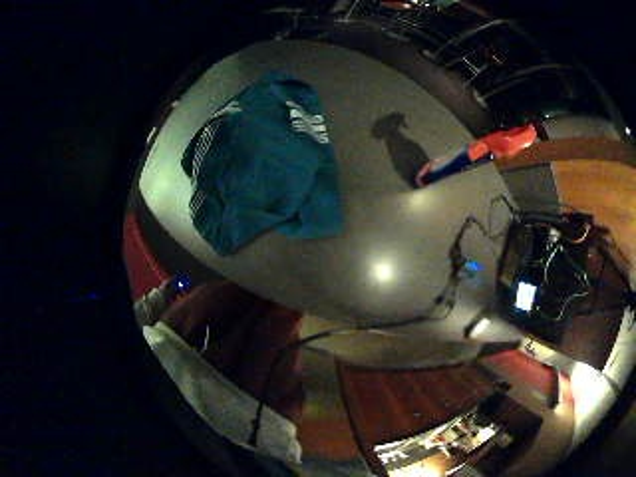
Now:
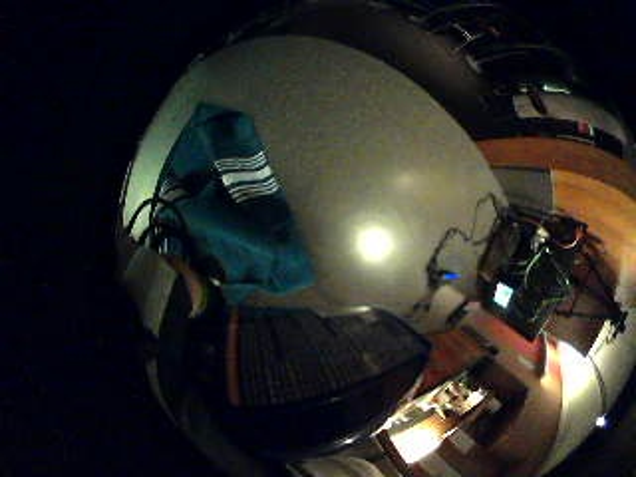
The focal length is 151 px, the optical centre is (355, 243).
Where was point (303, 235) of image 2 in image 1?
[342, 186]
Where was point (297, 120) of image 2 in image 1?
[348, 102]
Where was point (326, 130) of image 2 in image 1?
[369, 113]
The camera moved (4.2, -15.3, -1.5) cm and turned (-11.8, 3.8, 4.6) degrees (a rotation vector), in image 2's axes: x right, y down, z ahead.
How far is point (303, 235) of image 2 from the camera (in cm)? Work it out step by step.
In image 1: (342, 186)
Lens distortion: small
With the camera's turn undone = (342, 186) rotated by (11.8, -3.8, -4.6) degrees = (323, 148)
Shift in y = 148 − 235 = -87 px
Pixels from centre = 148 − 243 = -95 px
Depth = (focal length × move down − pixels from centre × move ahead) / shift = (151 × (-15.3) − (-95) × (-1.5)) / (-87) = (-2310.3 − 142.5) / (-87) = -2452.8 / (-87) = 28.2 cm
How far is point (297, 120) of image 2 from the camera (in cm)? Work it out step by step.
In image 1: (348, 102)
Lens distortion: too large to triangulate
Estimated depth ≈ 19.7 cm
